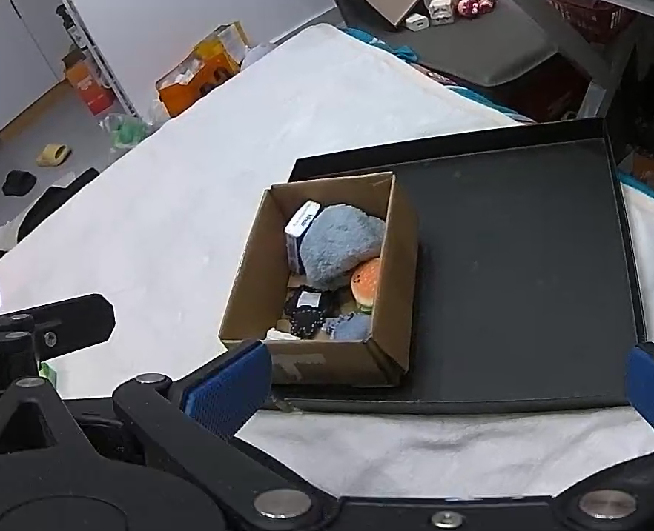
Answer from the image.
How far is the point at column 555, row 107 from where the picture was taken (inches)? 37.5 in
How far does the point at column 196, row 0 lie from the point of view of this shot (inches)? 66.6 in
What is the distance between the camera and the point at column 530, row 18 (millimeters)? 671 mm
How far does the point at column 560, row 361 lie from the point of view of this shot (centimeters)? 45.8 cm
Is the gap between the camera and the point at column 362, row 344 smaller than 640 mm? yes
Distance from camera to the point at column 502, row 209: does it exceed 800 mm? no
